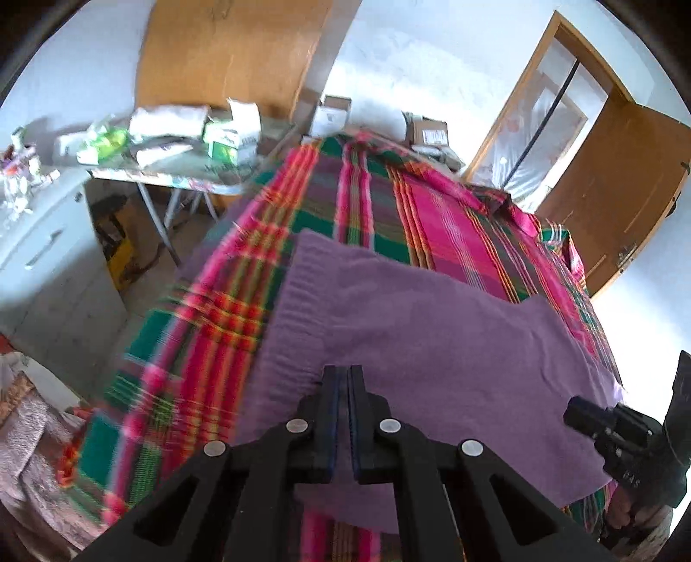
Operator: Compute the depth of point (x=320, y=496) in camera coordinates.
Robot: 3.9 inches.
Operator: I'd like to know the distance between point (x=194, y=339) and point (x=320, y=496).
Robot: 4.2 inches.
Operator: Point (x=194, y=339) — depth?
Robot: 5.2 inches.
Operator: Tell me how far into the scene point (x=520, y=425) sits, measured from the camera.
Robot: 6.1 inches.
